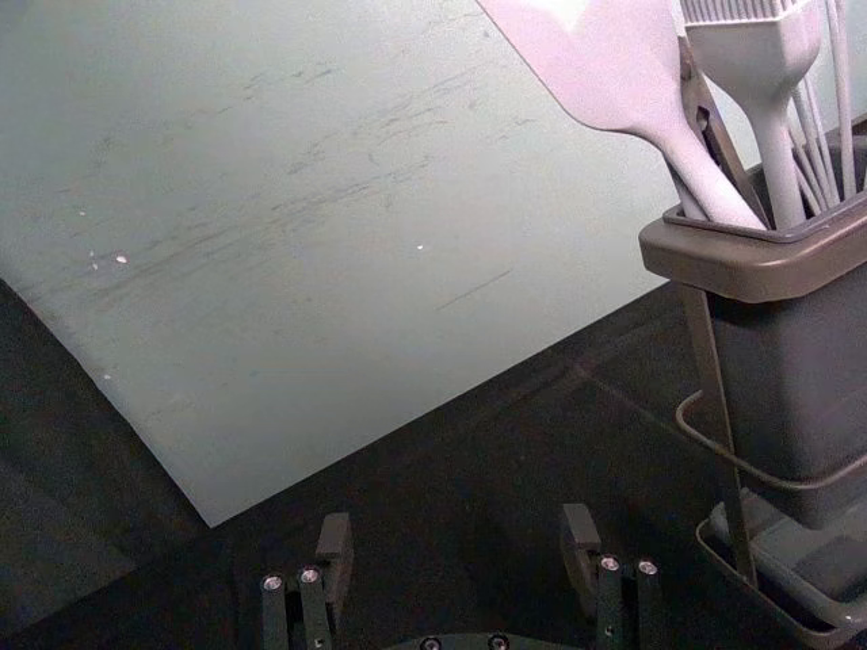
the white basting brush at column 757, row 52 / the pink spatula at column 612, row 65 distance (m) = 0.035
